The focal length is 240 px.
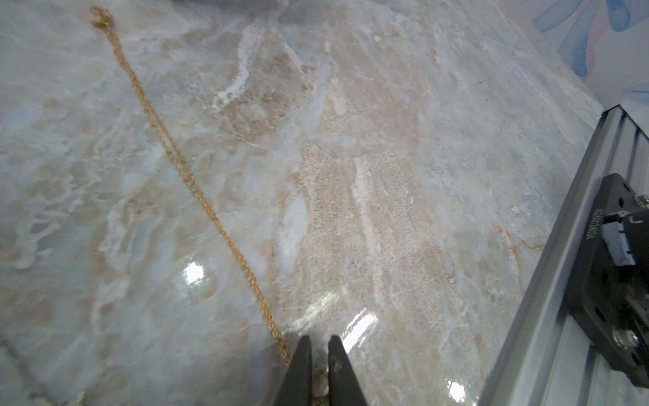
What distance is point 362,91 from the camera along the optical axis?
0.553 feet

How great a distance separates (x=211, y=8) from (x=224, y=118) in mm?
75

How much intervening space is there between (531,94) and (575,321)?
0.740 feet

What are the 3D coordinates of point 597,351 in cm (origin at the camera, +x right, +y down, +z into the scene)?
(18.8, 9.6, 16.3)

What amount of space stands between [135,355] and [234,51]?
145 mm

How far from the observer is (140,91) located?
11.1 cm

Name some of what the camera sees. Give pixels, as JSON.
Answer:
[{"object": "gold chain", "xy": [184, 170]}]

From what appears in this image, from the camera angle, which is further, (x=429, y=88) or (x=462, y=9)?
(x=462, y=9)

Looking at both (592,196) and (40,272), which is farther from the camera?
(592,196)

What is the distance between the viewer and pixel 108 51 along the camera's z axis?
11.2cm

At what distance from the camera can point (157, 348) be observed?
81mm

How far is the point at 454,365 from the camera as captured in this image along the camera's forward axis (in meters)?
0.120

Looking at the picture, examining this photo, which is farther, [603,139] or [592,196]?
[603,139]

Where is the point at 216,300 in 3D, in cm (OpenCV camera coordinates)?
(-4.3, 3.6, 9.2)

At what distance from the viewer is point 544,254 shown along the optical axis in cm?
18.1

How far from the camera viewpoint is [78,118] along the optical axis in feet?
0.321

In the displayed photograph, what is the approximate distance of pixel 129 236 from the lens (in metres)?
0.090

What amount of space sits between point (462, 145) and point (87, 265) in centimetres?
23.0
